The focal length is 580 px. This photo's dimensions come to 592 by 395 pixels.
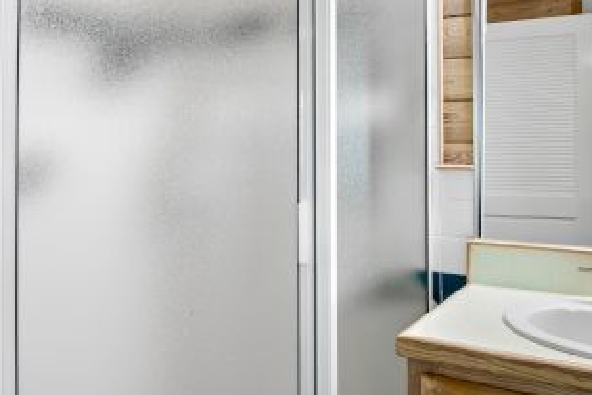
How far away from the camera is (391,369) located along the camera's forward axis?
1.79m

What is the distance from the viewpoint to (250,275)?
1.37m

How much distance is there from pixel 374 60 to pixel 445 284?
0.83 meters

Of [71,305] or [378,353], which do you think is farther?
[378,353]

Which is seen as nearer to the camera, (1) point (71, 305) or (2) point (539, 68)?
(1) point (71, 305)

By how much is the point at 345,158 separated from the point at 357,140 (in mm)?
82

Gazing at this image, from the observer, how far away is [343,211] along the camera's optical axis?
1.49 meters

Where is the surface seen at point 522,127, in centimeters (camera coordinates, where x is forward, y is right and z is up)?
(181, 74, 23)

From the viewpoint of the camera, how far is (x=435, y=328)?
143cm

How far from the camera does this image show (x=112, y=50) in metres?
1.22

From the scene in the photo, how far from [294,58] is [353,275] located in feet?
1.94

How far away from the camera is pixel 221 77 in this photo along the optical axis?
1.30 metres

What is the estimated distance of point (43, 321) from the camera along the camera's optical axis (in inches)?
48.0

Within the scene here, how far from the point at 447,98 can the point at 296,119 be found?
31.2 inches

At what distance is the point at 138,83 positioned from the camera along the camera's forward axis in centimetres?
124

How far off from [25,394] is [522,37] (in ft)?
5.36

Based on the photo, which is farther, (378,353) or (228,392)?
(378,353)

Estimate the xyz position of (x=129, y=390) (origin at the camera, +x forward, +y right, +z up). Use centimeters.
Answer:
(129, -34, -40)

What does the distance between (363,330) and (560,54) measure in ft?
3.41

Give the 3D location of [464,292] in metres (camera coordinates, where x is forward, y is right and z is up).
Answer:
(1.79, 0.53, -0.29)

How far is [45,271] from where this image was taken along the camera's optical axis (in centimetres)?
121
